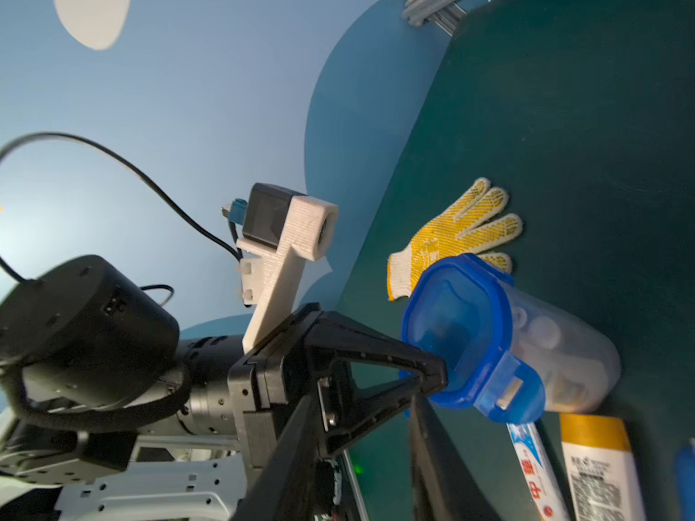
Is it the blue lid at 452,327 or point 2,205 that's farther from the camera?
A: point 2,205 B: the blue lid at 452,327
A
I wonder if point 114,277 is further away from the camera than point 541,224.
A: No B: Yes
A
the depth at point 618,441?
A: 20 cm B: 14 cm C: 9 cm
A
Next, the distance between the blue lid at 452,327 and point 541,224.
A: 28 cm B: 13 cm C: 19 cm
C
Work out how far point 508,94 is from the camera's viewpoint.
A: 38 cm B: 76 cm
A
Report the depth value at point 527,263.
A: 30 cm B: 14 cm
A
